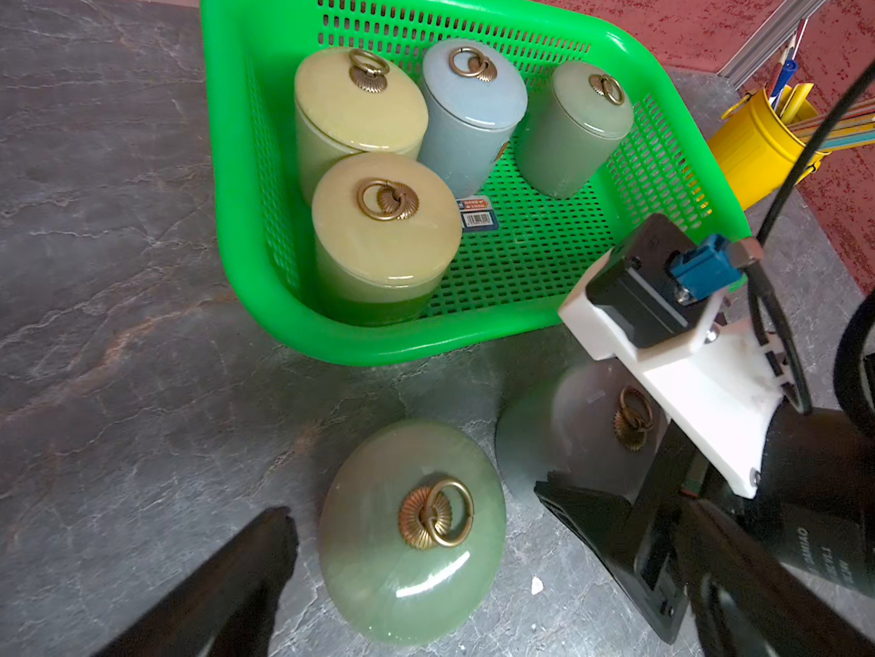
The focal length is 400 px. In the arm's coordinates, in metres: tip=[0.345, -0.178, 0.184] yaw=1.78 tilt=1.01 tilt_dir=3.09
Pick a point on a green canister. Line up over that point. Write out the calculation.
Green canister: at (415, 530)
Going straight down, the gripper lands at: (414, 524)
Error right in the picture ≈ 0.001 m
Error up in the picture ≈ -0.002 m
Picture right, in the arm's axes = (cos(yaw), sin(yaw)) = (cos(1.78), sin(1.78)) = (-0.208, 0.978)
Picture up, in the arm's axes = (-sin(yaw), cos(yaw)) = (-0.978, -0.208)
Move = error right · picture right + error up · picture up = 0.001 · (-0.208, 0.978) + (-0.002) · (-0.978, -0.208) = (0.002, 0.001) m
Target = tip + move = (0.345, -0.178) + (0.002, 0.001) = (0.347, -0.177) m
Length of the move = √(0.002² + 0.001²) = 0.002 m
Already lined up (within 0.02 m)? 0.002 < 0.02, so yes
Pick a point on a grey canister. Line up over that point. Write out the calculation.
Grey canister: at (574, 429)
Going straight down, the gripper lands at: (414, 524)
Error right in the picture ≈ 0.083 m
Error up in the picture ≈ 0.041 m
Picture right, in the arm's axes = (cos(yaw), sin(yaw)) = (cos(1.78), sin(1.78)) = (-0.208, 0.978)
Picture up, in the arm's axes = (-sin(yaw), cos(yaw)) = (-0.978, -0.208)
Move = error right · picture right + error up · picture up = 0.083 · (-0.208, 0.978) + 0.041 · (-0.978, -0.208) = (-0.057, 0.073) m
Target = tip + move = (0.345, -0.178) + (-0.057, 0.073) = (0.288, -0.105) m
Length of the move = √((-0.057)² + 0.073²) = 0.093 m
Already lined up (within 0.02 m)? 0.093 ≥ 0.02, so no
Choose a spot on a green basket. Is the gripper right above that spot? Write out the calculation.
Green basket: at (222, 189)
Going straight down, the gripper lands at: (414, 524)
Error right in the picture ≈ -0.099 m
Error up in the picture ≈ 0.125 m
Picture right, in the arm's axes = (cos(yaw), sin(yaw)) = (cos(1.78), sin(1.78)) = (-0.208, 0.978)
Picture up, in the arm's axes = (-sin(yaw), cos(yaw)) = (-0.978, -0.208)
Move = error right · picture right + error up · picture up = -0.099 · (-0.208, 0.978) + 0.125 · (-0.978, -0.208) = (-0.102, -0.123) m
Target = tip + move = (0.345, -0.178) + (-0.102, -0.123) = (0.243, -0.301) m
Length of the move = √((-0.102)² + (-0.123)²) = 0.160 m
Lined up (within 0.02 m)? 0.160 ≥ 0.02, so no
